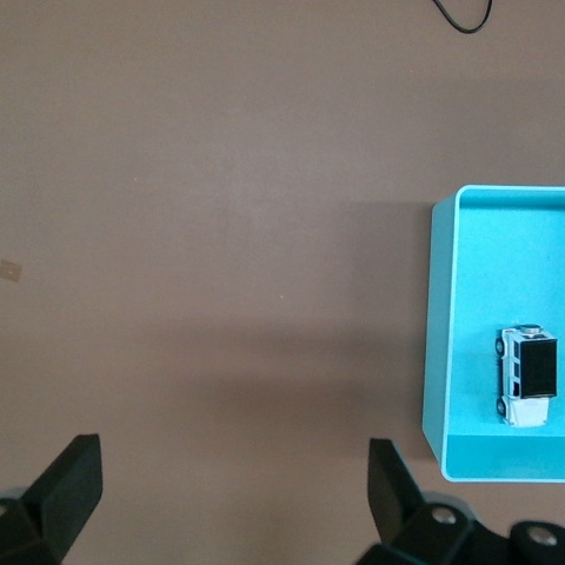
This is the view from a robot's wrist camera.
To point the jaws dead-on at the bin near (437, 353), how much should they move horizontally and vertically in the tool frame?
right by 21.1 cm; down by 6.4 cm
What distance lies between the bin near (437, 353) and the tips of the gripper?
42.2 cm
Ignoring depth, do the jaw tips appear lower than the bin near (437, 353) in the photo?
yes
